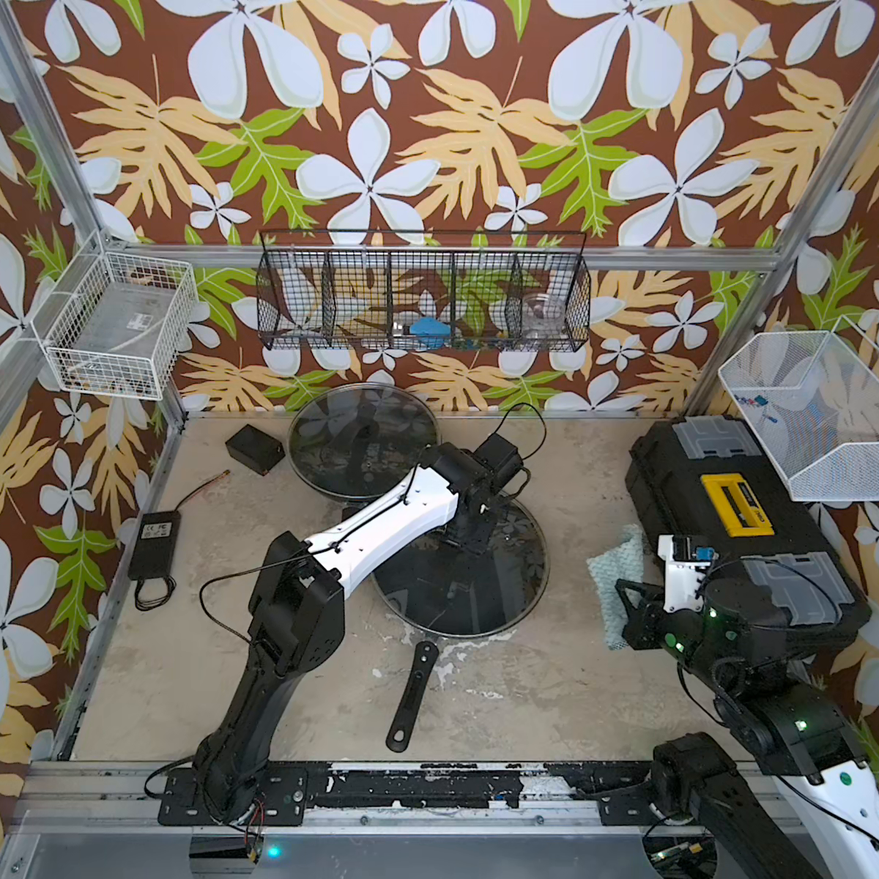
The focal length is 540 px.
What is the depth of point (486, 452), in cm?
71.0
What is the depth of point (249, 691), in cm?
59.2
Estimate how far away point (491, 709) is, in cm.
83.8
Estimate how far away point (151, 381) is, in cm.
80.5
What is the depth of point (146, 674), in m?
0.871
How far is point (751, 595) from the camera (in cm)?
53.4
